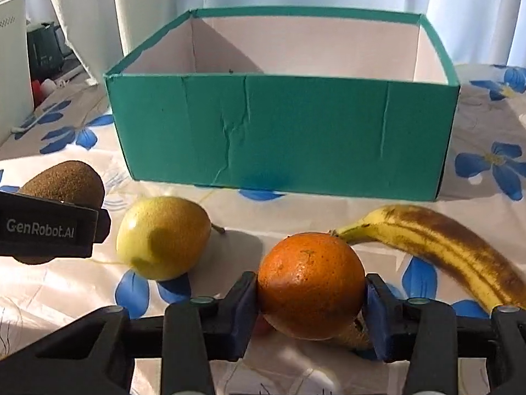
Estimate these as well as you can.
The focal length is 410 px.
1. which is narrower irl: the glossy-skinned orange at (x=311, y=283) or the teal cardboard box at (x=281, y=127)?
the glossy-skinned orange
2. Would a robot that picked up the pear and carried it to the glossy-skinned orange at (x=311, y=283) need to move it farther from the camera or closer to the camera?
closer
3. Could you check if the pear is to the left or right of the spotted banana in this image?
left
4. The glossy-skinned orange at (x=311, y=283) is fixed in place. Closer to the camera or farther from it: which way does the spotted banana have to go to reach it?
closer
